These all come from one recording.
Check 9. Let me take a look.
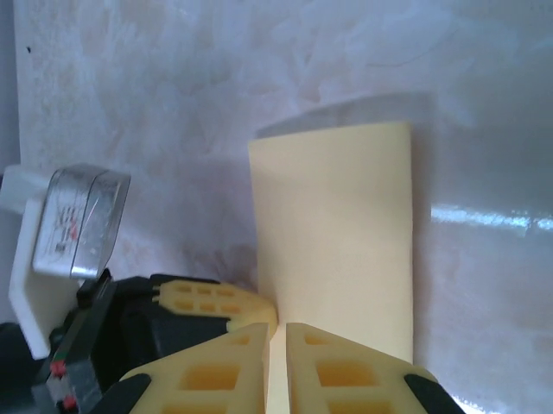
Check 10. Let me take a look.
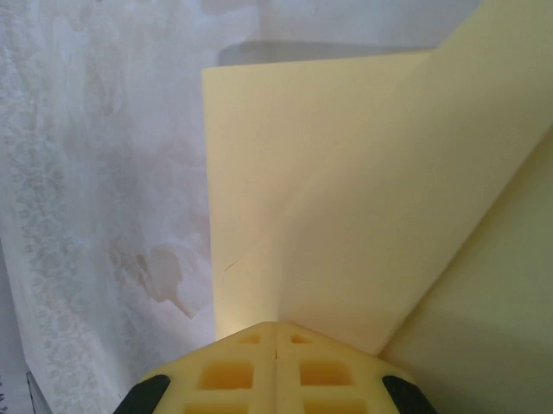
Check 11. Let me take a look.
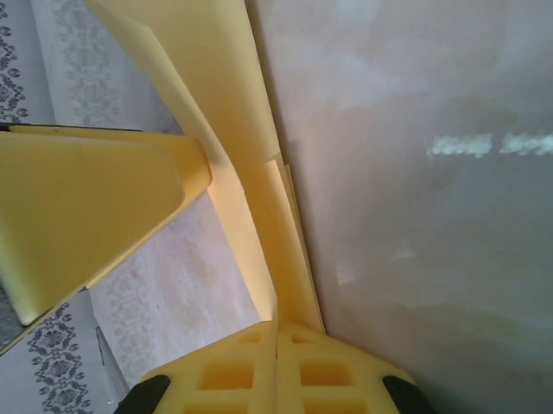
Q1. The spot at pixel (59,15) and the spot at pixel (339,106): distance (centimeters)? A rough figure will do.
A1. Roughly 36 cm

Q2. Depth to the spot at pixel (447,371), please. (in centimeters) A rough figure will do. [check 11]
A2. Roughly 6 cm

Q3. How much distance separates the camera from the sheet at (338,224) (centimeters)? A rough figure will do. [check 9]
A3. Roughly 16 cm

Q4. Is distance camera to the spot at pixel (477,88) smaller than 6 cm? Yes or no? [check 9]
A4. No

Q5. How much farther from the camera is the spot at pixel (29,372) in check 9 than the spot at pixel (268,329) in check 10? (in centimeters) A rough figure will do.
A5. 5 cm

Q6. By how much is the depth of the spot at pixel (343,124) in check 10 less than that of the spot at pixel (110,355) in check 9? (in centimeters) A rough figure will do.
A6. 7 cm

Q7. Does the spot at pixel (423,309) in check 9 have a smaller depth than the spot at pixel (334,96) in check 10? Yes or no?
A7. No

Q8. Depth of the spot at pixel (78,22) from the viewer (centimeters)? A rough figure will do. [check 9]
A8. Roughly 35 cm

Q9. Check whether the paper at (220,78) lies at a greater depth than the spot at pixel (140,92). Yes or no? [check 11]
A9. No

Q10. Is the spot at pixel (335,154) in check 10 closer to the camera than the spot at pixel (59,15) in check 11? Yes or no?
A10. Yes

